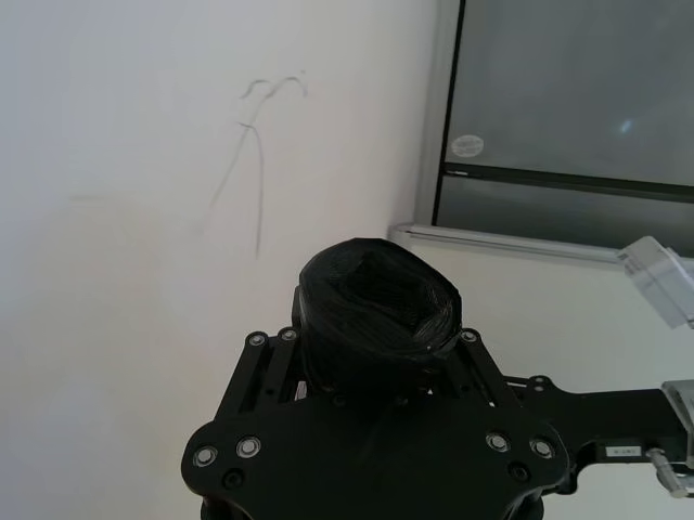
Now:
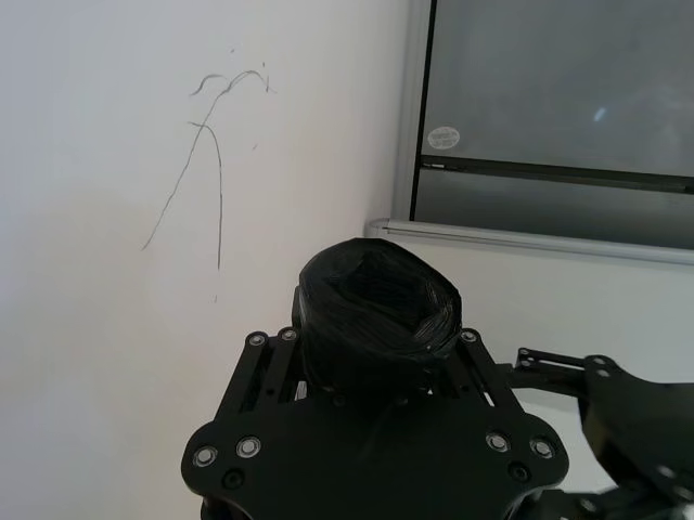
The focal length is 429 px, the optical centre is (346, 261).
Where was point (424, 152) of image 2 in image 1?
[448, 159]
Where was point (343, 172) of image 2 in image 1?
[369, 176]
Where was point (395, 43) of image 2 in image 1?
[422, 53]
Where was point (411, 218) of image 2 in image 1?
[433, 223]
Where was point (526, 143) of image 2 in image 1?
[550, 152]
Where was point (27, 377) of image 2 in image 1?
[96, 344]
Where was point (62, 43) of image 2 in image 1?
[142, 52]
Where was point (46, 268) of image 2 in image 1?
[116, 247]
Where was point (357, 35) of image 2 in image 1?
[387, 44]
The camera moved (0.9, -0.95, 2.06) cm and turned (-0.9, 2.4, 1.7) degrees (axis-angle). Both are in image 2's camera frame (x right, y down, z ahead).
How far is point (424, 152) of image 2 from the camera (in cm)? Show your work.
Match in image 1: (448, 159)
Lens distortion: small
Corrected for the turn = (448, 159) rotated by (0.9, -2.4, -1.7) degrees = (426, 150)
Disparity in x = 426 - 424 = 2 px, too small to triangulate
Depth ≈ 105.6 cm
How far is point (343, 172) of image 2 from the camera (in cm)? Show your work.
Match in image 1: (369, 176)
Lens distortion: small
Corrected for the turn = (369, 176) rotated by (0.9, -2.4, -1.7) degrees = (348, 169)
Disparity in x = 348 - 343 = 5 px, too small to triangulate
Depth ≈ 61.4 cm
